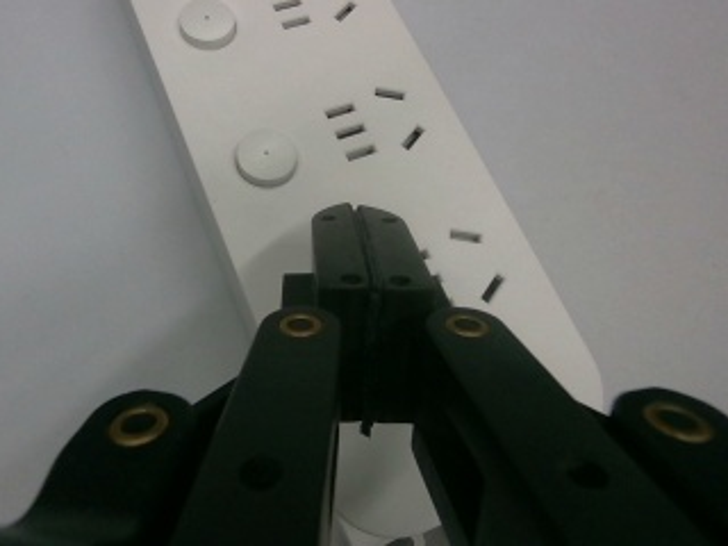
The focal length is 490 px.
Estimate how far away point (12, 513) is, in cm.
11.6
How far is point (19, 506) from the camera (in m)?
0.117
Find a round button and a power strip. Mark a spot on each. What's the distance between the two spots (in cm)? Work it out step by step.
Round button: at (199, 32), depth ~ 12.6 cm
Power strip: at (319, 126), depth ~ 12.2 cm
Gap in the image plane ~ 4.0 cm
Depth gap = 12.6 - 12.2 = 0.4 cm
Straight-line distance = sqrt(gap in the image plane**2 + depth gap**2) = sqrt(4.0**2 + 0.4**2) = 4.0 cm
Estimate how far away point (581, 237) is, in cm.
15.3
